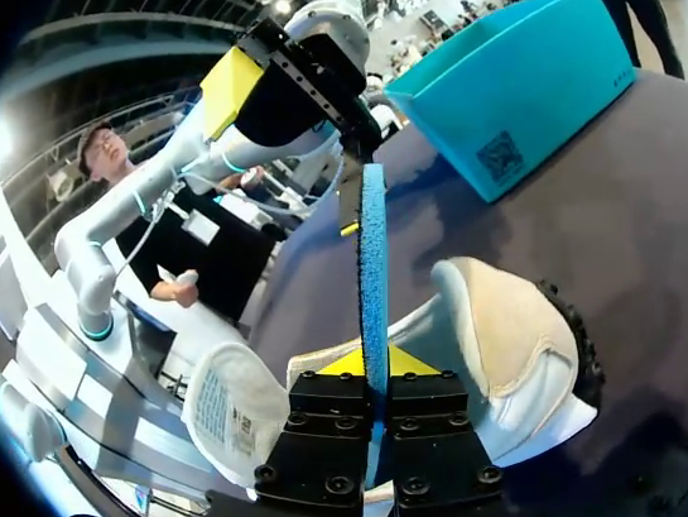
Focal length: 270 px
Point (467, 44) sits 38.6 centimetres from the camera.
Between point (210, 446) and point (195, 87), the greater distance from the camera belongs to point (195, 87).
Measured point to point, point (216, 173) and point (400, 27) are 728.9 centimetres apart.
The camera's distance to point (400, 27) comes out to 479.0 centimetres.
Of point (403, 130) and point (216, 173), the lower depth value goes to point (216, 173).
The camera is separated from point (383, 147) by 75.9 centimetres.
